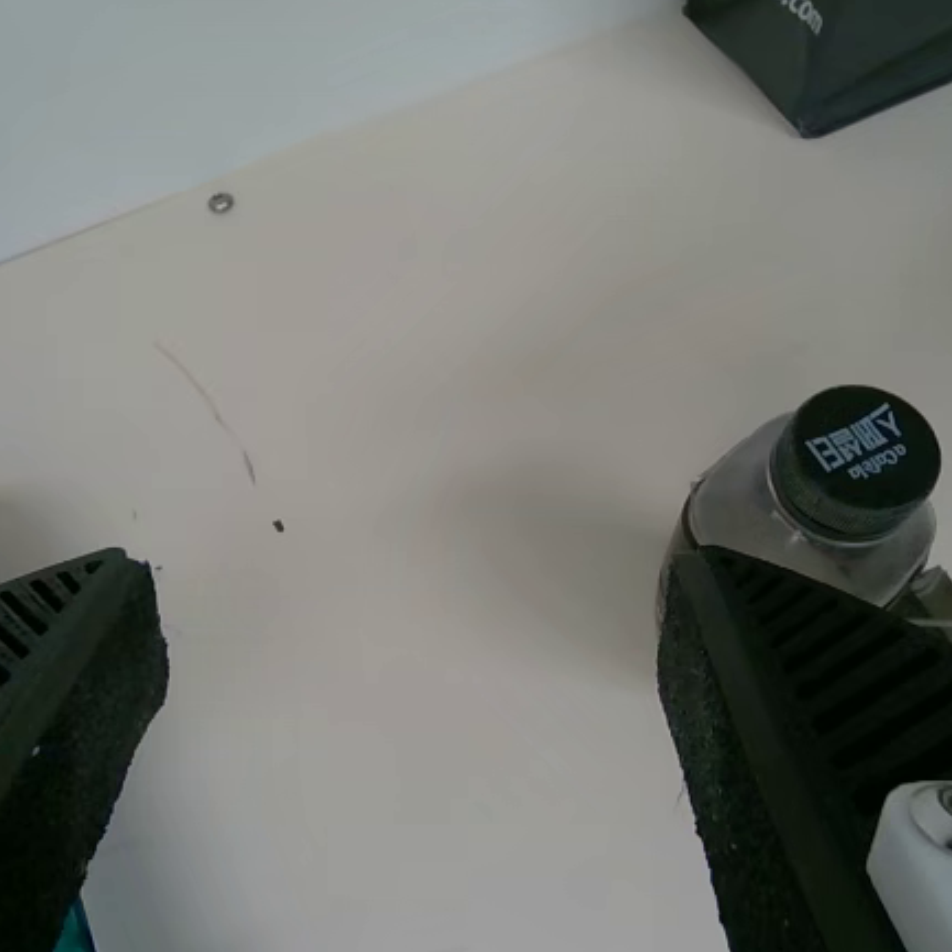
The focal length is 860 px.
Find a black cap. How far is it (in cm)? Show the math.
Pixel: (856, 458)
Edge pixels: (796, 519), (908, 408)
Apparent size = √((908 − 796)² + (519 − 408)²) = 158 px
Physical size ≈ 4.2 cm
Distance = focal length × physical size ÷ apparent size = 860 × 4.2 ÷ 158 = 22.9 cm
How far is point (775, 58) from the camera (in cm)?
48.2
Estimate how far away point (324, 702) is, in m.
0.365
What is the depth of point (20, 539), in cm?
40.5
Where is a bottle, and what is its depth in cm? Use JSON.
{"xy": [816, 495], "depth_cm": 21.8}
